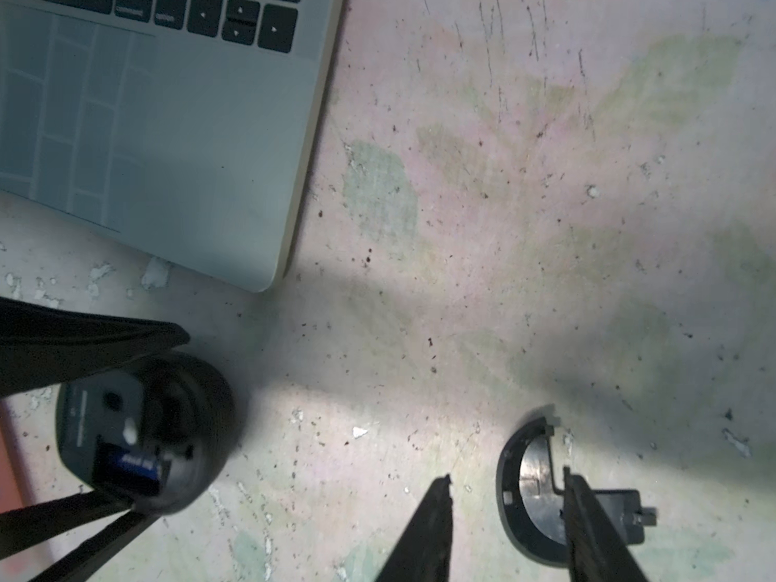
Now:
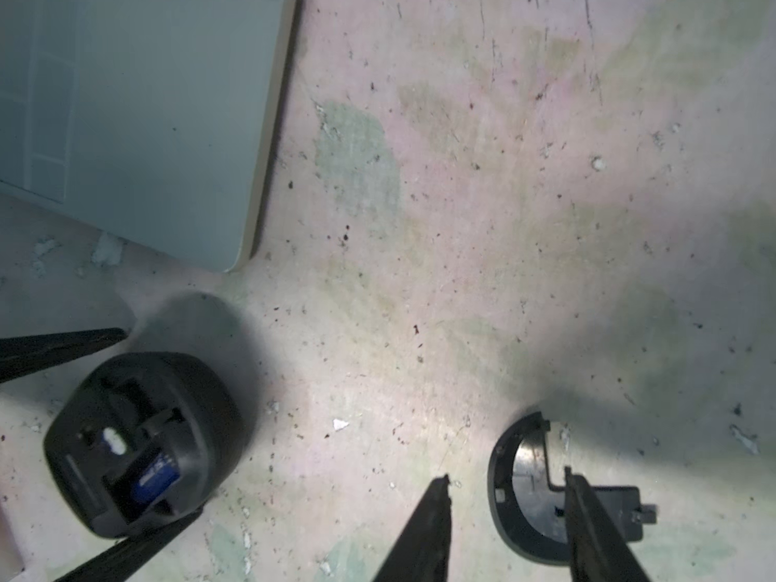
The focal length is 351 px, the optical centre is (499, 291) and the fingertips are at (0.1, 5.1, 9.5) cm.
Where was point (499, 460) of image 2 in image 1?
[506, 464]
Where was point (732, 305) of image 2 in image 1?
[719, 316]
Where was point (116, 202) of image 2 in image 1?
[166, 230]
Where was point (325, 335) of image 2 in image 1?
[347, 348]
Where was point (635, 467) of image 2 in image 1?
[634, 470]
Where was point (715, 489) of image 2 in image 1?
[711, 491]
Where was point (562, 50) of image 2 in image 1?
[560, 95]
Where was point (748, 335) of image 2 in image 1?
[735, 343]
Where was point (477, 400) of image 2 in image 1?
[486, 407]
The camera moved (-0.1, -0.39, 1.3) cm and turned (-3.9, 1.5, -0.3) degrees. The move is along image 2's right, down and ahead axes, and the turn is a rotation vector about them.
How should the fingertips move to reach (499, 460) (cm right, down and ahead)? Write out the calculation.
Match in image 1: (506, 464)
Lens distortion: small
Corrected for the turn = (506, 464) rotated by (3.9, -1.5, 0.3) degrees = (496, 435)
Shift in y = 435 − 460 = -25 px
Pixels from centre = 435 − 291 = 144 px
Depth = (focal length × move down − pixels from centre × move ahead) / shift = (351 × (-0.39) − 144 × 1.3) / (-25) = (-136.89 − 187.2) / (-25) = -324.09 / (-25) = 13.0 cm
Right of the camera ≈ 0.0 cm
Down from the camera ≈ 5.9 cm
From the fingertips = (right, down, depth) − fingertips = (0.0, 5.9, 13.0) − (0.1, 5.1, 9.5) = (-0.1, 0.8, 3.5) cm
Is that point where the fingertips would close? no
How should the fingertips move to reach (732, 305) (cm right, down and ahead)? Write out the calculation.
Match in image 1: (719, 316)
Lens distortion: small
Corrected for the turn = (719, 316) rotated by (3.9, -1.5, 0.3) degrees = (706, 293)
Shift in x = 706 − 732 = -26 px
Pixels from centre = 706 − 499 = 207 px
Depth = (focal length × move right − pixels from centre × move ahead) / shift = (351 × (-0.1) − 207 × 1.3) / (-26) = (-35.1 − 269.1) / (-26) = -304.2 / (-26) = 11.7 cm
Right of the camera = (x − centre x) × depth / focal length = (732 − 499) × 11.7 / 351 = 7.8 cm
Down from the camera = (y − centre y) × depth / focal length = (305 − 291) × 11.7 / 351 = 0.5 cm
From the fingertips = (right, down, depth) − fingertips = (7.8, 0.5, 11.7) − (0.1, 5.1, 9.5) = (7.7, -4.6, 2.2) cm
Is that point where the fingertips would close? no
